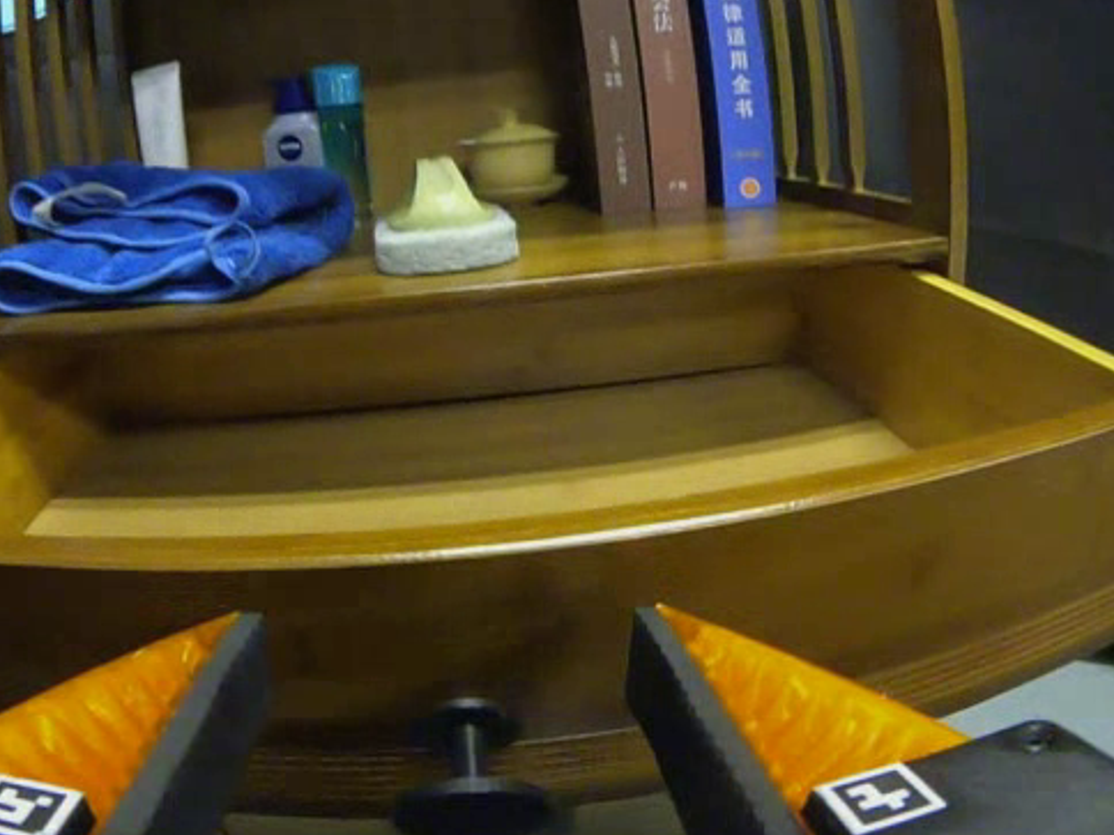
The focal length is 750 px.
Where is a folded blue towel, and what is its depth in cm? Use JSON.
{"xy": [162, 233], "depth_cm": 37.4}
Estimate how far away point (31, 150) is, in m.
0.447
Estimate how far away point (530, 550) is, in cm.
13.5
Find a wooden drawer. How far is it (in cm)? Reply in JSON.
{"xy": [479, 548], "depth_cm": 13.6}
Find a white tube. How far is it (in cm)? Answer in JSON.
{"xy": [159, 113], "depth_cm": 56.8}
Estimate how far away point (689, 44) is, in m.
0.466
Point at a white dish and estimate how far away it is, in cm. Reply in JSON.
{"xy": [445, 219], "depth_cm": 36.6}
